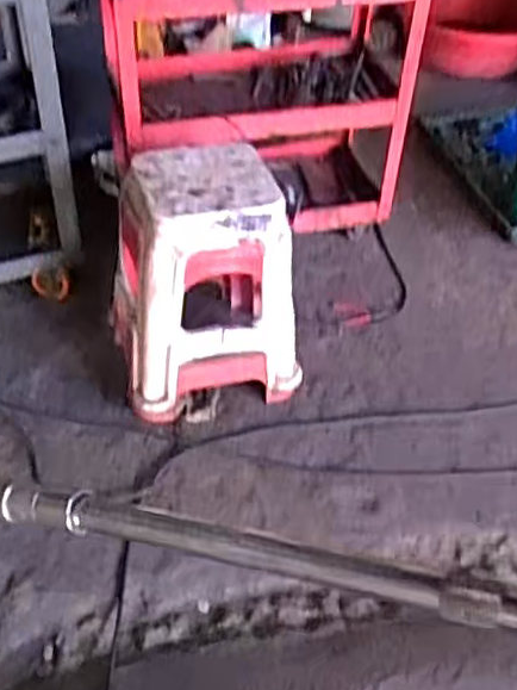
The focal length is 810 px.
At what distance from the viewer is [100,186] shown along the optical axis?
8.988 ft

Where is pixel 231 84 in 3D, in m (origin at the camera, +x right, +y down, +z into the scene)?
(-0.077, -0.716, 2.284)

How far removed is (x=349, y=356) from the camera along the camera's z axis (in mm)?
2143

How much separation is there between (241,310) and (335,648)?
1.044 meters

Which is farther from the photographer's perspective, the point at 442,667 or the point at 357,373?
the point at 357,373

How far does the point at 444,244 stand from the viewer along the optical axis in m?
2.483

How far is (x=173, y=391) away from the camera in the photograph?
1.897 meters

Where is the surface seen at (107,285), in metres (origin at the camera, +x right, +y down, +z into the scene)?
(-0.403, -0.157, 2.150)

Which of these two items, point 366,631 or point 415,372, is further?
point 415,372

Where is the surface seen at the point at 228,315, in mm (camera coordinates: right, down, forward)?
(-88, -82, 2295)

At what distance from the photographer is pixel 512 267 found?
7.693ft

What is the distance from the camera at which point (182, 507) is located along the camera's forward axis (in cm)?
178.3

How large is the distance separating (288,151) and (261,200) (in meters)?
0.910

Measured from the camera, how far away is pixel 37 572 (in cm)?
161.2

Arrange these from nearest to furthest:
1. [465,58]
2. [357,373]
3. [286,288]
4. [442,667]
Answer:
[442,667] → [286,288] → [357,373] → [465,58]

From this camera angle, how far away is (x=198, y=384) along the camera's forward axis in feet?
6.227

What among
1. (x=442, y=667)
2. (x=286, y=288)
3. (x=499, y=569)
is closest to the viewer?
(x=442, y=667)

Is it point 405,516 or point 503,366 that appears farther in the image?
point 503,366

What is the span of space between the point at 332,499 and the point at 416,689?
18.44 inches

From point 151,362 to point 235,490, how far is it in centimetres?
34.9

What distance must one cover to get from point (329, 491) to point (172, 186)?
0.754 meters

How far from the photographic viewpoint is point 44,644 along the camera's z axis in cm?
152.7

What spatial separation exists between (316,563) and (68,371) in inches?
74.42
